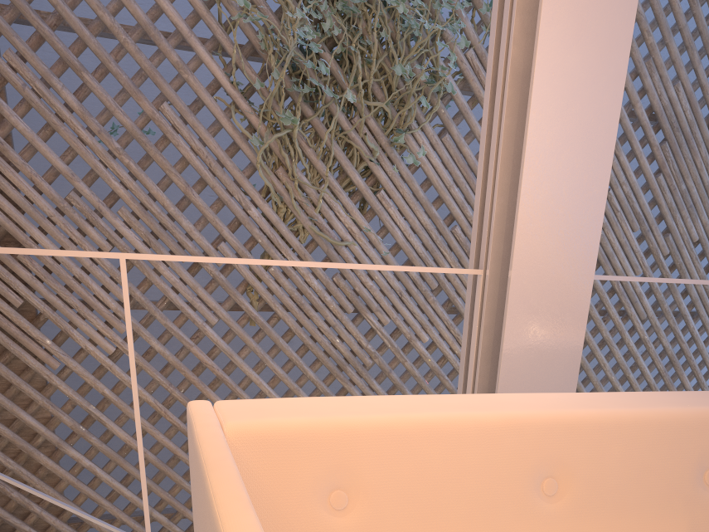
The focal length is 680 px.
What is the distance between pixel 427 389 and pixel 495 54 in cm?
178

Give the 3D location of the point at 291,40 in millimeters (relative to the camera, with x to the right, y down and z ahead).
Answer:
(-188, -635, 2544)

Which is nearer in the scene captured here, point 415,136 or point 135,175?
point 135,175

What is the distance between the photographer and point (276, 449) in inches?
25.7

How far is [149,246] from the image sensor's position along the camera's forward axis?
251 centimetres

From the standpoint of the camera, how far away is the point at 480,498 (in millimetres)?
691

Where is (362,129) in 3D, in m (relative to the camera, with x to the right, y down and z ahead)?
(0.03, -0.43, 2.70)

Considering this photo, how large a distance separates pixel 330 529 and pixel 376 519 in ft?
0.16

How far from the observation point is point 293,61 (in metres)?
2.73

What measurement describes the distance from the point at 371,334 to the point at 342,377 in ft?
0.71

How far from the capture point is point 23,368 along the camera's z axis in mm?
2382

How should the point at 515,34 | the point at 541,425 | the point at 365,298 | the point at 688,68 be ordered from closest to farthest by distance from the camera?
the point at 541,425
the point at 515,34
the point at 365,298
the point at 688,68

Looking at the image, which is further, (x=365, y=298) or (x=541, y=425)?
(x=365, y=298)

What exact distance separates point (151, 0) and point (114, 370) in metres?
2.07

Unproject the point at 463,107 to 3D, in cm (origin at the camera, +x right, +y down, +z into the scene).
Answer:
(40, -52, 286)

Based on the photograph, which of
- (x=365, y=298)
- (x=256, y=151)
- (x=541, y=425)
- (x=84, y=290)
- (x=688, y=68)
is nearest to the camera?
(x=541, y=425)

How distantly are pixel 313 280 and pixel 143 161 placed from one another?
0.65 metres

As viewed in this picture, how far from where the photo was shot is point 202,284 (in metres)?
3.95

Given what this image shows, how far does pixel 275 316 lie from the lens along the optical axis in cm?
267

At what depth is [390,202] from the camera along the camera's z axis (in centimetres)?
276

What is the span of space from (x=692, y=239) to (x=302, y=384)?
76.0 inches

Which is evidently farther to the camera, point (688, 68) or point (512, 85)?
point (688, 68)

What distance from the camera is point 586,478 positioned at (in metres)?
0.73
